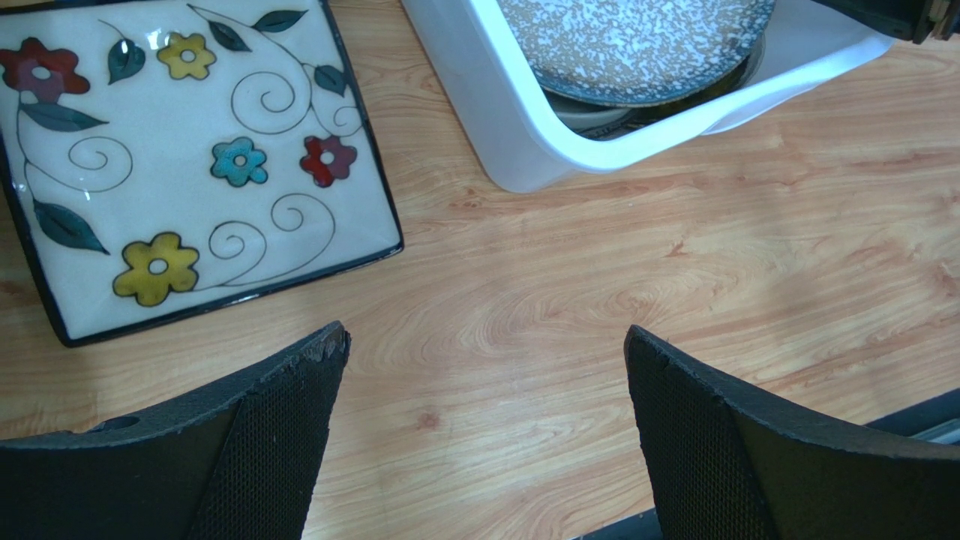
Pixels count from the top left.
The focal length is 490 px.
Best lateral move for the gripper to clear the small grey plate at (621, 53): left.
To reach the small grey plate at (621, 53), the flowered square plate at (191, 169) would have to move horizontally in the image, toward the right.
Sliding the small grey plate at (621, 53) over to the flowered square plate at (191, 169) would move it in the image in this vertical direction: down.
